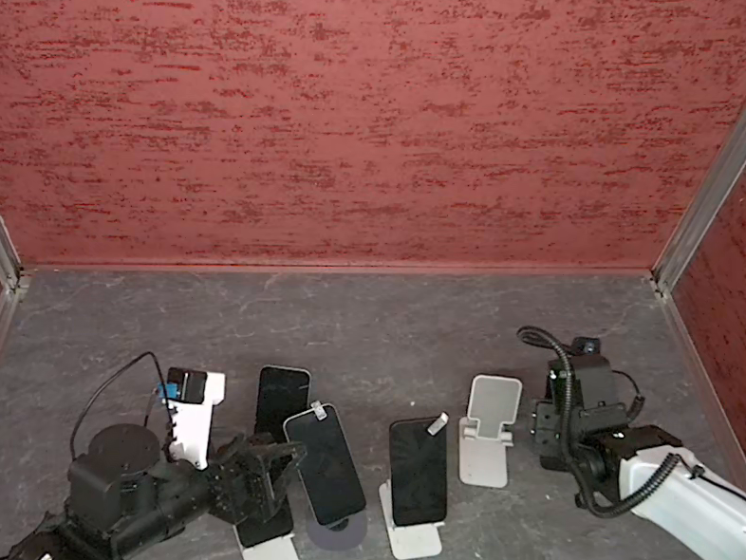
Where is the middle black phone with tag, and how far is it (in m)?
(417, 450), 0.887 m
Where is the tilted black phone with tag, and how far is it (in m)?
(322, 447), 0.852 m
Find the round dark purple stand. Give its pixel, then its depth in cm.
(344, 534), 92.6 cm
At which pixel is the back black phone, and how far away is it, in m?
(280, 391), 0.945 m
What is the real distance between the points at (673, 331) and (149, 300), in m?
0.924
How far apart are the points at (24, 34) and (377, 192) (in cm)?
56.0
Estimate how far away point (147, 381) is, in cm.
108.8
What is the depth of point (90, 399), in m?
1.062
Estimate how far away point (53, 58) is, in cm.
95.8
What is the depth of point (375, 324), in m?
1.163
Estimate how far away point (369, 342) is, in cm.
113.8
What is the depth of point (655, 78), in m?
0.978
